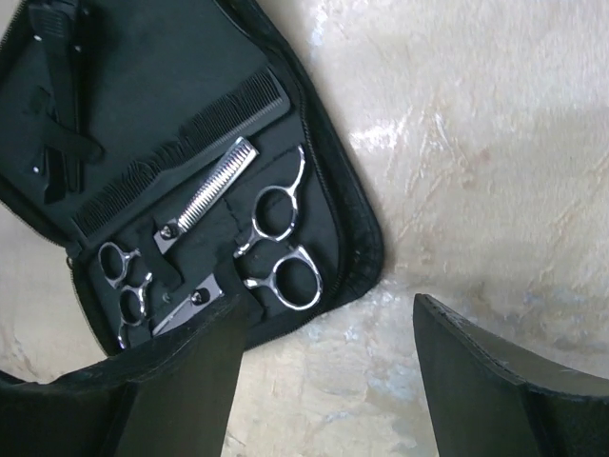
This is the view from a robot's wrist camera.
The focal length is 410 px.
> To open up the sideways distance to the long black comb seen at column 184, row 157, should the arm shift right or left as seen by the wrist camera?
right
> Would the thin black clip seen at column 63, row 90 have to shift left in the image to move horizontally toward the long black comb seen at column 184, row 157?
no
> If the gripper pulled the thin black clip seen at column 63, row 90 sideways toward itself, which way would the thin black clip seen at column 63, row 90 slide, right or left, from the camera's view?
right
